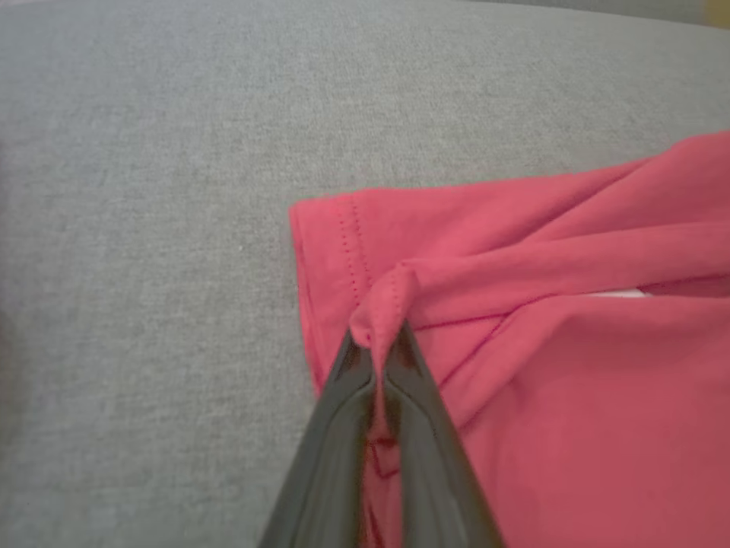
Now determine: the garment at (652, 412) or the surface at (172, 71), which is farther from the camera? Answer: the surface at (172, 71)
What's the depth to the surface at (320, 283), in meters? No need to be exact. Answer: 0.11 meters
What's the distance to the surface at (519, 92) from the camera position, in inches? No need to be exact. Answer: 7 inches
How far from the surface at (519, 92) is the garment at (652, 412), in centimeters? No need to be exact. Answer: 15 centimeters
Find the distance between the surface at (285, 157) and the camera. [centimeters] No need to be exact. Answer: 14 centimeters
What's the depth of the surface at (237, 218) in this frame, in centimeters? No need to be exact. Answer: 12 centimeters
